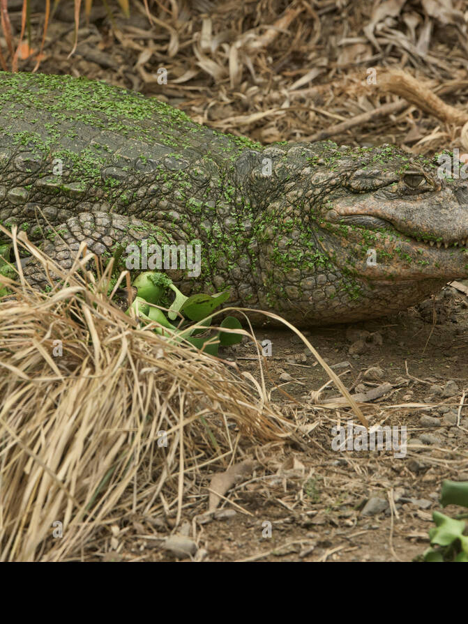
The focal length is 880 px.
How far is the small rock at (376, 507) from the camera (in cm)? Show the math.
Opposite edges: (361, 510), (388, 503)
Actual span ≈ 8.8 cm
Span in the image = √((388 − 361)² + (510 − 503)²) = 28 px
Depth = focal length × actual span ÷ span in the image = 880 × 8.8 ÷ 28 = 276.6 cm
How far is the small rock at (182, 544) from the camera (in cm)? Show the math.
Opposite edges: (162, 546), (197, 547)
Actual span ≈ 10.3 cm
Span in the image = √((197 − 162)² + (547 − 546)²) = 35 px
Depth = focal length × actual span ÷ span in the image = 880 × 10.3 ÷ 35 = 259.0 cm
